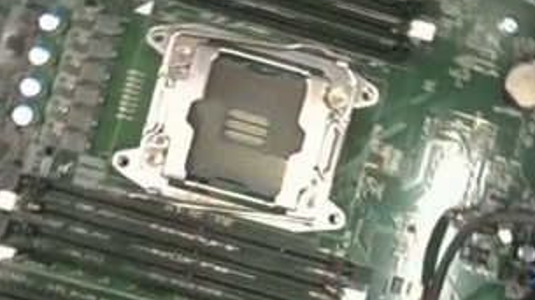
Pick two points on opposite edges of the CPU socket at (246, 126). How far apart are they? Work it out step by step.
True span ≈ 8.4 cm
Edge pixels: (151, 103), (340, 149)
Apparent span = √((340 - 151)² + (149 - 103)²) = 195 px
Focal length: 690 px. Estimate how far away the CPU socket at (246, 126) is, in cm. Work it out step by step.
Distance from the camera = focal length · true span / apparent span = 690 · 8.4 / 195 = 29.7 cm
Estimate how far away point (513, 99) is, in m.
0.302
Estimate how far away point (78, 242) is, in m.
0.295
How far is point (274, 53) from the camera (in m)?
0.300
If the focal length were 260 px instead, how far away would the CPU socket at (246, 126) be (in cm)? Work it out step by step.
Distance from the camera = focal length · true span / apparent span = 260 · 8.4 / 195 = 11.2 cm
